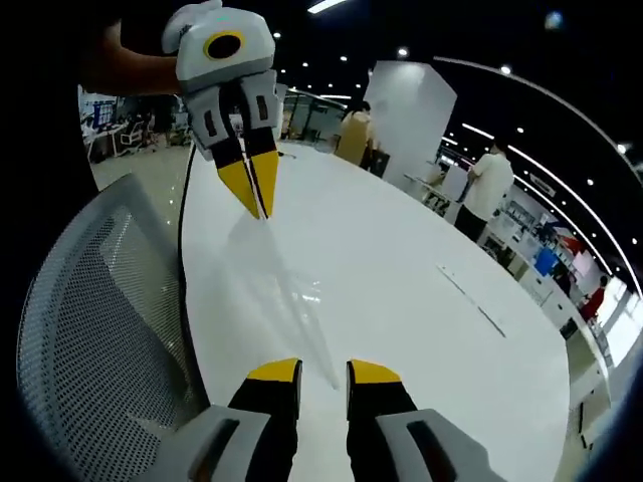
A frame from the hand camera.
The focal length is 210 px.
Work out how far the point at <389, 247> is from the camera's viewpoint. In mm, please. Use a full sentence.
The depth of the point at <389, 247> is 543 millimeters.
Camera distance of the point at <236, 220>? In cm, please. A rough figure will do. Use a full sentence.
The depth of the point at <236, 220> is 44 centimeters.
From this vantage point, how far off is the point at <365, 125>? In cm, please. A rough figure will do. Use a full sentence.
The point at <365, 125> is at a depth of 233 centimeters.
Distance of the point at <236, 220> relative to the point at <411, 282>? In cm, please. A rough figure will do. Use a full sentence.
The vector from the point at <411, 282> to the point at <236, 220> has a length of 41 centimeters.
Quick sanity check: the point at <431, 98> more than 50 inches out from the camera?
yes
